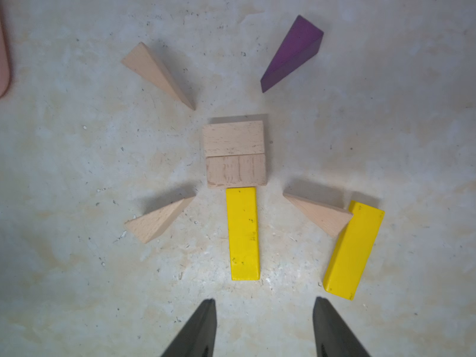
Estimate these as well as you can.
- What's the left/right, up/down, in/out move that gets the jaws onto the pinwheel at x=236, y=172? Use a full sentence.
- In the tool frame, the pinwheel at x=236, y=172 is offset from the fingertips by 3.2 cm to the left, 0.9 cm up and 11.7 cm forward.
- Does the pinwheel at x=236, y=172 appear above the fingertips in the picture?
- Yes.
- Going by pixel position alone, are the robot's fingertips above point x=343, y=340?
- Yes.
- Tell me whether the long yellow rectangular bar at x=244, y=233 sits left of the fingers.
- yes
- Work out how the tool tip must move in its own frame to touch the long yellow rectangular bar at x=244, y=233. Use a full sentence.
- The TCP reaches the long yellow rectangular bar at x=244, y=233 after a tool-frame translation of 2.4 cm to the left, 4.3 cm down and 9.6 cm forward.
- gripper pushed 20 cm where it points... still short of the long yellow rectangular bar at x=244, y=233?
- no
